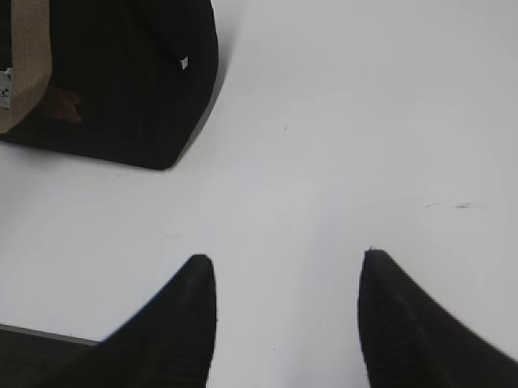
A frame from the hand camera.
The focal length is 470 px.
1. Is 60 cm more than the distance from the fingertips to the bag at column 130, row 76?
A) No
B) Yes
B
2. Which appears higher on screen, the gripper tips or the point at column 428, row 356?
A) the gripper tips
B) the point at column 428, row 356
A
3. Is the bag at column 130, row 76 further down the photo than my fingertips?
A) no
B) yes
A
